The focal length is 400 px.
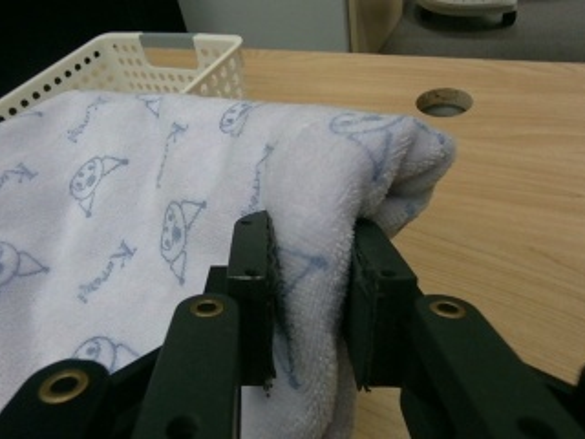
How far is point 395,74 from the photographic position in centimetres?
42.9

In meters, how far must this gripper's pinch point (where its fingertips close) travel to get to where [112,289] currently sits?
0.060

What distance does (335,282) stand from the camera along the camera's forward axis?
83 millimetres

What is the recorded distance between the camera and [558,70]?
1.257 ft

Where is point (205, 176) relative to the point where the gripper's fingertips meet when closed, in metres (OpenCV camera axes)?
(-0.029, -0.020, 0.012)

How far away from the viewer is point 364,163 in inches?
3.35

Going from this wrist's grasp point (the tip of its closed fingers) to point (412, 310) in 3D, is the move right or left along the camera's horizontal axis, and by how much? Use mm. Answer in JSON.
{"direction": "right", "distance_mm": 19}

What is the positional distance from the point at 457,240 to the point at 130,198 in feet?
0.700

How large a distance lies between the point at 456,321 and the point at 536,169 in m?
0.288

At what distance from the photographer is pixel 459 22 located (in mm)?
1688

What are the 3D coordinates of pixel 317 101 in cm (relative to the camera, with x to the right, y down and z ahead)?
(2.5, -12.4, 41.9)

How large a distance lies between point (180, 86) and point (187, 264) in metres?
0.375

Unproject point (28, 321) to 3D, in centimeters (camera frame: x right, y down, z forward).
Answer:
(-8.0, 3.1, 11.6)

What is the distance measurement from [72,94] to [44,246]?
8.8cm

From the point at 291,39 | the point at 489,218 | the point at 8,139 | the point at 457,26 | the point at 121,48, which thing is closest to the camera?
the point at 8,139

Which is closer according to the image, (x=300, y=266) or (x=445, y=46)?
(x=300, y=266)

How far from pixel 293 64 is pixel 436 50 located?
1304mm

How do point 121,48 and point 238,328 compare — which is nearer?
point 238,328

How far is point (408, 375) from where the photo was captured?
0.074 metres

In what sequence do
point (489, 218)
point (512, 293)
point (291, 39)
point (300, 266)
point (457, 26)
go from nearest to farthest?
point (300, 266), point (512, 293), point (489, 218), point (291, 39), point (457, 26)

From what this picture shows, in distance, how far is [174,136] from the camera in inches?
5.87

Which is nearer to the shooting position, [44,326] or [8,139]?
[44,326]

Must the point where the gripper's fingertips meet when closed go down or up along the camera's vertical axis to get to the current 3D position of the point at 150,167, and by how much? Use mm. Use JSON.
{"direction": "up", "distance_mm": 27}

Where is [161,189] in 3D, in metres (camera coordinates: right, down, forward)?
(-0.046, -0.011, 0.139)

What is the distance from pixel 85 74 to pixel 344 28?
45.85 inches

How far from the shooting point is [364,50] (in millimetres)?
1511

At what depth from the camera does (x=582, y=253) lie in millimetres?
251
